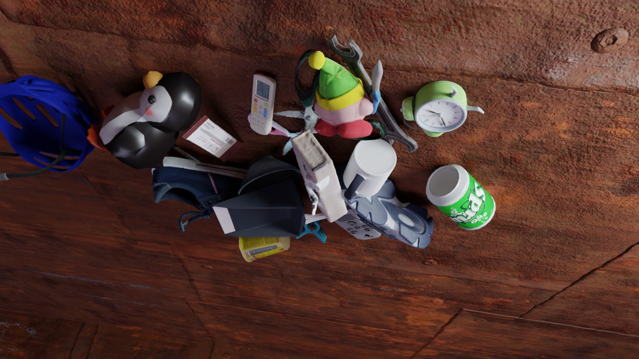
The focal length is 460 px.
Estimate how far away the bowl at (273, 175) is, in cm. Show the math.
Opposite edges: (238, 190), (302, 177)
Actual size across the view: about 13.2 cm
Size in pixels = sqrt((302 - 238)^2 + (190 - 177)^2) = 65 px
Distance from the camera = focal length * actual size / size in pixels = 460 * 13.2 / 65 = 93.4 cm
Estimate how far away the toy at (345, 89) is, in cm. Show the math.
Opposite edges: (320, 51), (320, 134)
Actual size across the view: about 12.4 cm
Size in pixels = 134 - 51 = 83 px
Distance from the camera = focal length * actual size / size in pixels = 460 * 12.4 / 83 = 68.7 cm
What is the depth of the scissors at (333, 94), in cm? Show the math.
Opposite edges: (294, 76), (382, 76)
Actual size across the view: about 14.8 cm
Size in pixels = 382 - 294 = 88 px
Distance from the camera = focal length * actual size / size in pixels = 460 * 14.8 / 88 = 77.4 cm
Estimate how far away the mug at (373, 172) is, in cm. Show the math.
Opposite edges: (389, 143), (356, 195)
Actual size across the view: about 11.4 cm
Size in pixels = sqrt((389 - 356)^2 + (195 - 143)^2) = 62 px
Distance from the camera = focal length * actual size / size in pixels = 460 * 11.4 / 62 = 84.6 cm
